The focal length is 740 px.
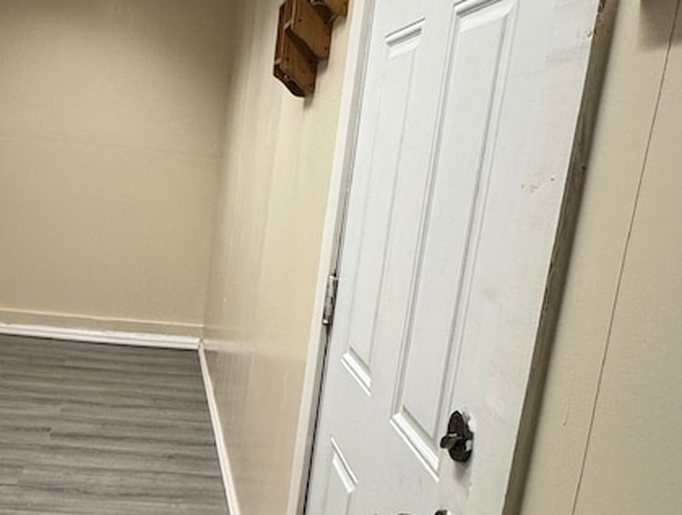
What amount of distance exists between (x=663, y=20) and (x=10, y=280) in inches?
198

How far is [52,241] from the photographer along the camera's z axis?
4.96 meters

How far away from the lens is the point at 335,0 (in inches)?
70.2

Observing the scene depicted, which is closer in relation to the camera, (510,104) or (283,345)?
(510,104)

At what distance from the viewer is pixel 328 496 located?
1526mm

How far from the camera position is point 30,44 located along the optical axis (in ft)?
15.7

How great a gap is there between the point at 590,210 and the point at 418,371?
18.9 inches

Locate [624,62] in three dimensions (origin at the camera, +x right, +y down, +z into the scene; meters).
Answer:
(0.24, -0.16, 0.65)

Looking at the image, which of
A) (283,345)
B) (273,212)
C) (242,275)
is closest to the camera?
(283,345)

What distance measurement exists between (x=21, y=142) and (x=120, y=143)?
2.11ft

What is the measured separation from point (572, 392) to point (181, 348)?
15.5ft

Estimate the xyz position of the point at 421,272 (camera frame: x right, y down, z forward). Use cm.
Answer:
(12, 2, 113)

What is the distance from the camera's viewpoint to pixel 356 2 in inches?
63.8

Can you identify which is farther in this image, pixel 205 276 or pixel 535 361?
pixel 205 276

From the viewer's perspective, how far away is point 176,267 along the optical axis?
16.9 feet

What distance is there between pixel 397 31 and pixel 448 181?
431 mm

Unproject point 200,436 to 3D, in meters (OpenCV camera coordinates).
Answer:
(-0.70, 0.89, 3.62)

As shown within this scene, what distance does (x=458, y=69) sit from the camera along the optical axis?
1.07 meters

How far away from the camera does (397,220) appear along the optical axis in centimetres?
126

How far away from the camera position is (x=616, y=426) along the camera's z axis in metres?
0.60

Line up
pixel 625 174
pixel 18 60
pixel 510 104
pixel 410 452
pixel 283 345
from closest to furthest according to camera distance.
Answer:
pixel 625 174, pixel 510 104, pixel 410 452, pixel 283 345, pixel 18 60

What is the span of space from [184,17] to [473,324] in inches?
178
